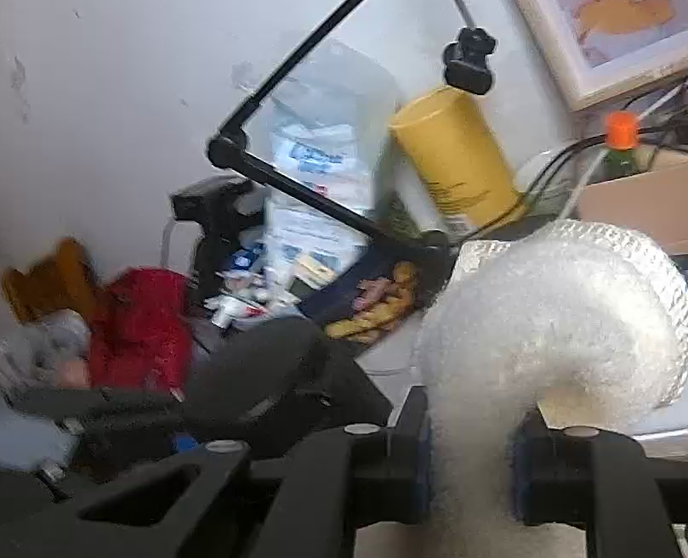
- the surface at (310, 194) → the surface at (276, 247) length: 9 cm.
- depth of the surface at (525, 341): 12 cm.
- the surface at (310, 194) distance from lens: 52 cm.
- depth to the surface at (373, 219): 55 cm.
